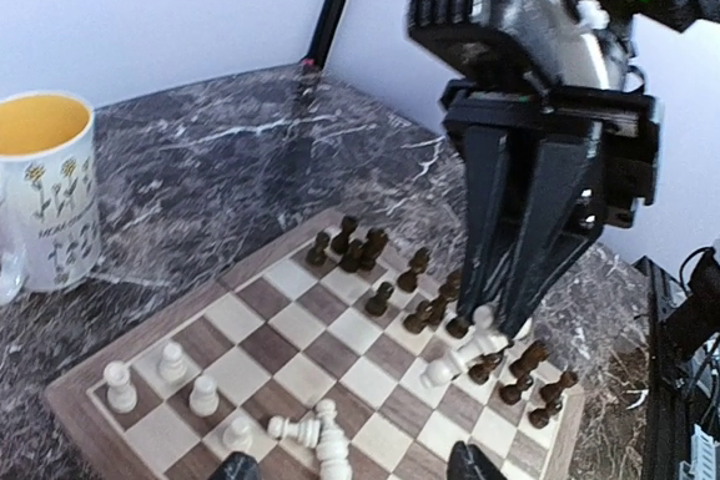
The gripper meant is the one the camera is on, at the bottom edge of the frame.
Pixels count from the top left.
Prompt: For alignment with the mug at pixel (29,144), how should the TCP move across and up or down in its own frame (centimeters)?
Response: left by 22.7cm, up by 5.3cm

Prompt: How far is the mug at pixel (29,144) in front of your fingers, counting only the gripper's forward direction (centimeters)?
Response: 18.5cm

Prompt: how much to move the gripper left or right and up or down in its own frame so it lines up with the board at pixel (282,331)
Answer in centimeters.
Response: left by 4.5cm, down by 7.9cm

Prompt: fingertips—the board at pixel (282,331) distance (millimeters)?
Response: 190mm

